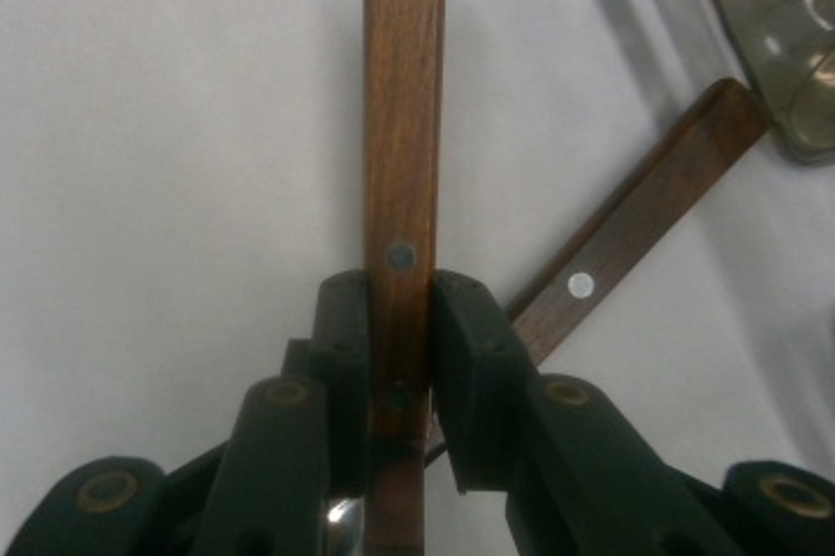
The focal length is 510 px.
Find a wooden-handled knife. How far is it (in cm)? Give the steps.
Position in the image: (402, 174)
Edges: (367, 278), (432, 278)
Span in pixels = 432 − 367 = 65 px
Actual span ≈ 1.1 cm
Distance = focal length × actual span / span in pixels = 510 × 1.1 / 65 = 8.6 cm
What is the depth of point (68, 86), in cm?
11.8
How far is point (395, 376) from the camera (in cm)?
8.7
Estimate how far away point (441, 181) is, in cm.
12.2
